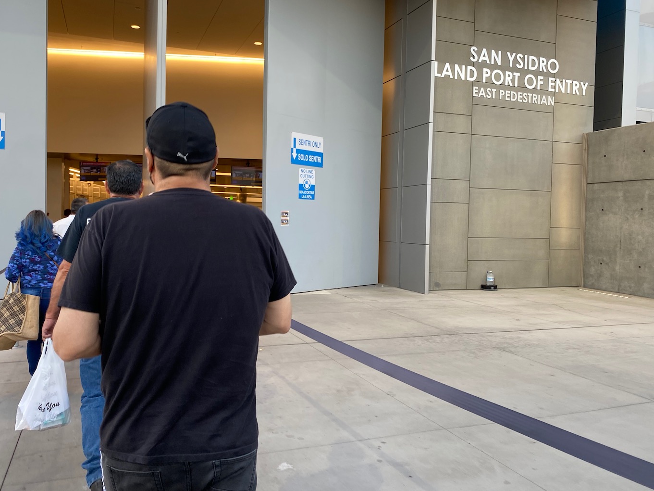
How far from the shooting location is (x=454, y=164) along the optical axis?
443 inches

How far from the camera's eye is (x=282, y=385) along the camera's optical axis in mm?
4693

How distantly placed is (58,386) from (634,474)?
10.6ft

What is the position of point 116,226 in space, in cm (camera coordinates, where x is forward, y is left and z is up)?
(134, 52, 5)

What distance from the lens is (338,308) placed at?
8812mm

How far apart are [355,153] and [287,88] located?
204cm

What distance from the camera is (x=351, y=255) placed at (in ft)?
37.4

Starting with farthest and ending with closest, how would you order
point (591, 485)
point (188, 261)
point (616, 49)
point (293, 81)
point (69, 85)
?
point (69, 85) → point (616, 49) → point (293, 81) → point (591, 485) → point (188, 261)

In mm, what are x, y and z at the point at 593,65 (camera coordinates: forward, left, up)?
(12548, -6131, 4140)

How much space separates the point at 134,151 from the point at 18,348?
11334 mm

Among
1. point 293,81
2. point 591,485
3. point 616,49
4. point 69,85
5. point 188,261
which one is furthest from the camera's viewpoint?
point 69,85

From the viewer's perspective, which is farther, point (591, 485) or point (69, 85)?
point (69, 85)

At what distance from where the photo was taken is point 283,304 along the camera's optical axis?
1604mm

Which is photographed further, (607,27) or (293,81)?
(607,27)

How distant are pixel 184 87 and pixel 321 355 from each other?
13.1 m

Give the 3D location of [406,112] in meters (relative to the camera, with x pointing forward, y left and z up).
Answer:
(11.55, -1.69, 2.81)

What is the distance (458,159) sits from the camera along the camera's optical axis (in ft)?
37.0

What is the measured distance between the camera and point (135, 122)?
16.3 metres

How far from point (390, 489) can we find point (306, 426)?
0.99 meters

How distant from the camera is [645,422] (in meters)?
4.00

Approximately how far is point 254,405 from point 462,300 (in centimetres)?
906

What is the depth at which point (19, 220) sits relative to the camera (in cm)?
911
